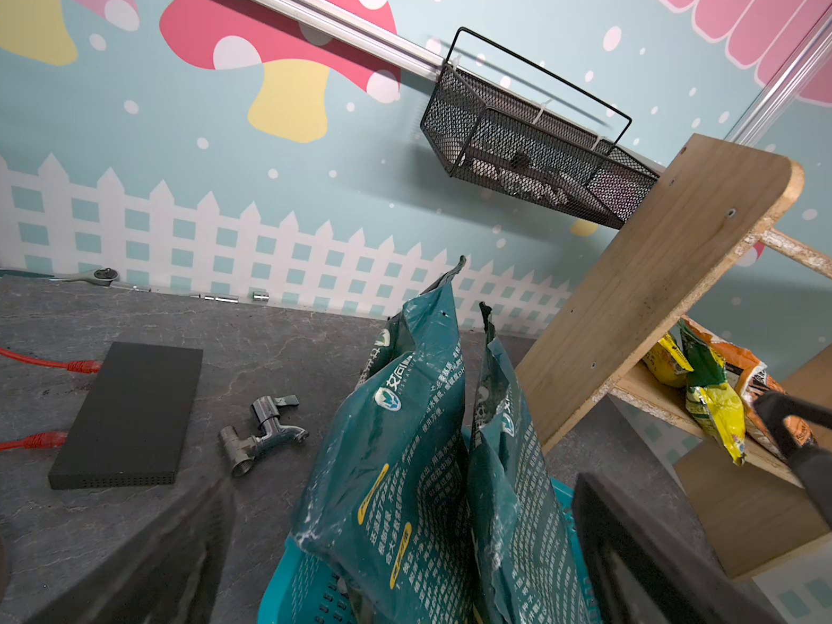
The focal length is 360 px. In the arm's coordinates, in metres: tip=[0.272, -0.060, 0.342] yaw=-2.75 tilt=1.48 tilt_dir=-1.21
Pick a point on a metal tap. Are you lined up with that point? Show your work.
Metal tap: pixel (242, 450)
Going straight down, the gripper lands: below the picture
Gap right in the picture ≈ -0.077 m
Gap up in the picture ≈ 0.202 m
Picture right, in the arm's axes = (cos(yaw), sin(yaw)) = (cos(-2.75), sin(-2.75)) = (-0.924, -0.382)
Picture up, in the arm's axes = (-sin(yaw), cos(yaw)) = (0.382, -0.924)
Move = gap right * picture right + gap up * picture up = -0.077 * (-0.924, -0.382) + 0.202 * (0.382, -0.924) = (0.148, -0.157) m
Target = tip + move = (0.272, -0.060) + (0.148, -0.157) = (0.420, -0.217) m
Length of the move = sqrt(0.148^2 + (-0.157)^2) = 0.216 m
Lined up (within 0.02 m)? 0.216 >= 0.02, so no
